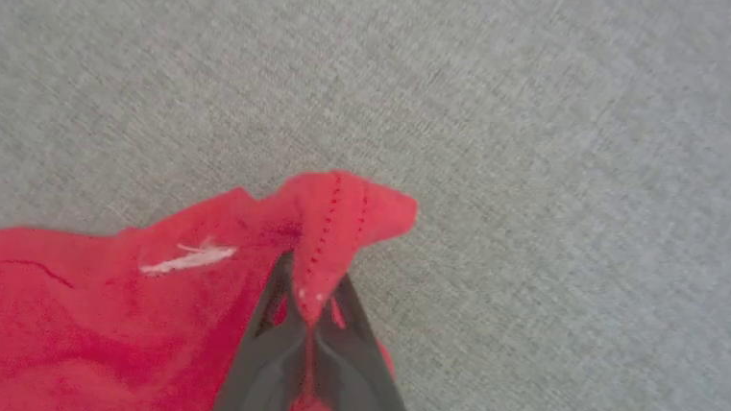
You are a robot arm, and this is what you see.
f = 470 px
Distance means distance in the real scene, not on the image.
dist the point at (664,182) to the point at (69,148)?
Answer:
roughly 0.178 m
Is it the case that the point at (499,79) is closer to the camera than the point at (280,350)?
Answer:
no
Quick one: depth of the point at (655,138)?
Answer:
roughly 0.155 m
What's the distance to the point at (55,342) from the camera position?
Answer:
roughly 0.119 m
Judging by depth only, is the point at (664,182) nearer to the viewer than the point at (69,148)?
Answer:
no
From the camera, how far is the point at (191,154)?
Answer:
roughly 0.136 m
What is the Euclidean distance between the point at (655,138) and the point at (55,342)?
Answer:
roughly 0.184 m
